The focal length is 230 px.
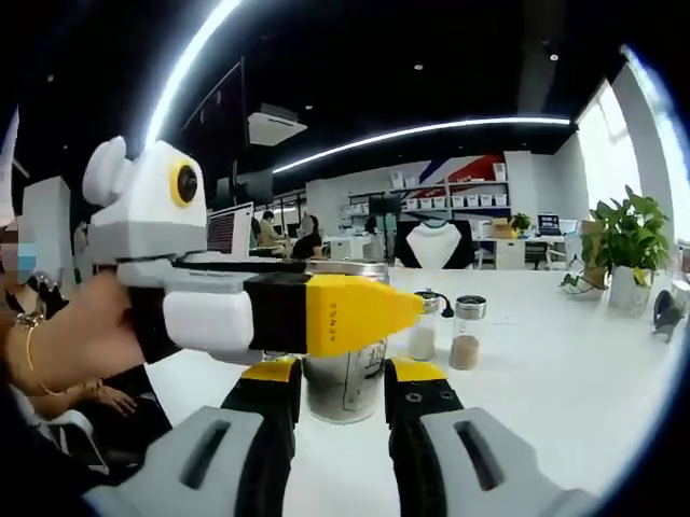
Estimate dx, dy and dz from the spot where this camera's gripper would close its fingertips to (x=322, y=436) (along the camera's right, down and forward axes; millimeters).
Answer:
(-35, 172, 95)

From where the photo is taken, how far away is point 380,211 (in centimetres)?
393.3

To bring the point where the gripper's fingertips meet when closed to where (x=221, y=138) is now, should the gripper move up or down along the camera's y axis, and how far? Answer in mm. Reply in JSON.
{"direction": "up", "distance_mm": 449}

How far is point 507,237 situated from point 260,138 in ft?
12.441

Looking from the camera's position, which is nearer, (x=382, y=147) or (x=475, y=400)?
(x=475, y=400)

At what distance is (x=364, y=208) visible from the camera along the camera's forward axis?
5.739 m

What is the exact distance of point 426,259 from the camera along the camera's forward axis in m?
1.205

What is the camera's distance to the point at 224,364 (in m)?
0.388

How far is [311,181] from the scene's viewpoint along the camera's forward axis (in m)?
5.966

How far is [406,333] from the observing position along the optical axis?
48.8cm

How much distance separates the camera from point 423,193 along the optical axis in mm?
4971

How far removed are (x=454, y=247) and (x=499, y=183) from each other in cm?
412.8

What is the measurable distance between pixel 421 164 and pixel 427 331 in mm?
5468

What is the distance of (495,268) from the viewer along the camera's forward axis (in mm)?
2386

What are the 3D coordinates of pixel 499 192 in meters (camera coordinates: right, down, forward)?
(3.358, -1.397, 3.833)

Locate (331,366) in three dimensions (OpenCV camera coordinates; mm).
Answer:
(-4, 46, 89)

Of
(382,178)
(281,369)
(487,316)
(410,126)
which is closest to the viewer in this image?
(281,369)

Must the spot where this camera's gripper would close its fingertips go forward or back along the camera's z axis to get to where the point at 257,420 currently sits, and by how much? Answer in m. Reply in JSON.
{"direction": "back", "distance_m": 0.072}

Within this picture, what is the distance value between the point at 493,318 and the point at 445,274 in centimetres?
53.8

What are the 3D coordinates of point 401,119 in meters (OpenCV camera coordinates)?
(1.049, -2.427, 3.338)

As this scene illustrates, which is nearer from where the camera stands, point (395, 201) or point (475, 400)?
point (475, 400)

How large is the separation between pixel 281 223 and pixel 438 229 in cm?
494.5

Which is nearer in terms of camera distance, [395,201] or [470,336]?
[470,336]

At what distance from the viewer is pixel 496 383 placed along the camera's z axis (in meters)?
0.257

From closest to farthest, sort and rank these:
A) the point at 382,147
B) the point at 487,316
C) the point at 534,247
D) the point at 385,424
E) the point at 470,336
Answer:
the point at 385,424
the point at 470,336
the point at 487,316
the point at 534,247
the point at 382,147

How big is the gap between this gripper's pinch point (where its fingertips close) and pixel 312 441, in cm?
20.0

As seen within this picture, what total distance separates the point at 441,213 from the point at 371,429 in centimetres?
508.1
